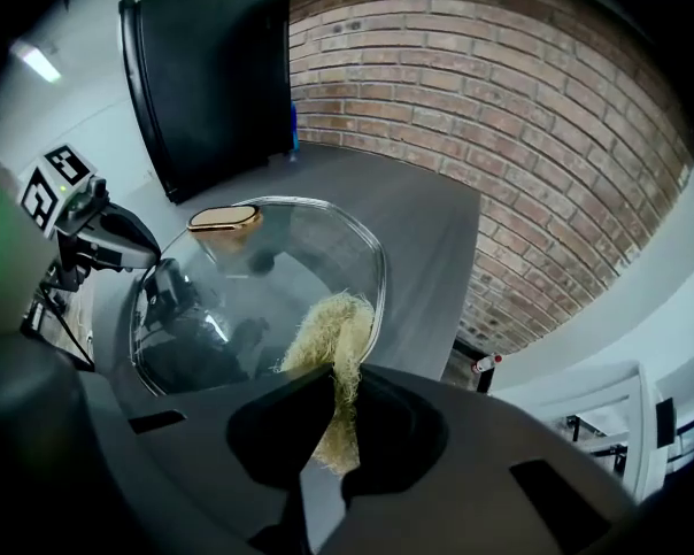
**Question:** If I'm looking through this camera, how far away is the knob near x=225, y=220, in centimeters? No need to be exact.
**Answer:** About 12 cm

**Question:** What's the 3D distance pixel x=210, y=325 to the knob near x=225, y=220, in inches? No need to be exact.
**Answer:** About 4 in

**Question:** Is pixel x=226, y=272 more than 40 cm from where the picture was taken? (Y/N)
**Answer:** N

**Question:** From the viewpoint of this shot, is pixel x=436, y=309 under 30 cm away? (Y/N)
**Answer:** Y

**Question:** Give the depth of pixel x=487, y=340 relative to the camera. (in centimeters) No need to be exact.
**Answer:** About 70 cm

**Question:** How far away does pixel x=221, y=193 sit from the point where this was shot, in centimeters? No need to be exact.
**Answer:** About 31 cm

